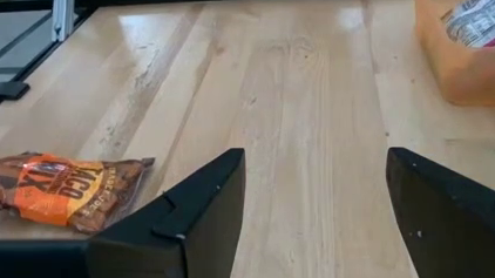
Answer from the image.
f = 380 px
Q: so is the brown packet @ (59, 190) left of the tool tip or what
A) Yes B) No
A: A)
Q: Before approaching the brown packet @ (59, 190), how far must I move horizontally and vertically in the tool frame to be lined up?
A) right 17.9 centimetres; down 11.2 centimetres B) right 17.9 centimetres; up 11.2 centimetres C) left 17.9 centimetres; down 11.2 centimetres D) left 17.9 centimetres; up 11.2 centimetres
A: C)
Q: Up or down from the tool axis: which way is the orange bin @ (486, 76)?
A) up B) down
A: B)
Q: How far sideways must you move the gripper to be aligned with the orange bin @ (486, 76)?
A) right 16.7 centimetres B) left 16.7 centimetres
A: A)
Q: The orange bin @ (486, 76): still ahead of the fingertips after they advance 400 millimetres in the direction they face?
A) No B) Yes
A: A)
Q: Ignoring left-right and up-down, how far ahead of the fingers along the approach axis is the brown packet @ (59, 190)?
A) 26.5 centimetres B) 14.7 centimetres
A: B)
